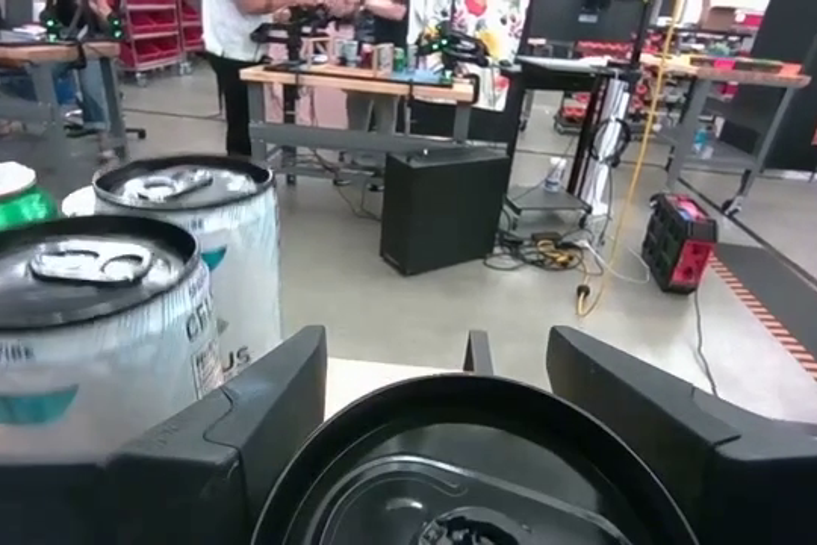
> is the white canned beverage at pixel x=73, y=356 more right than the gripper fingers
(yes/no)
no
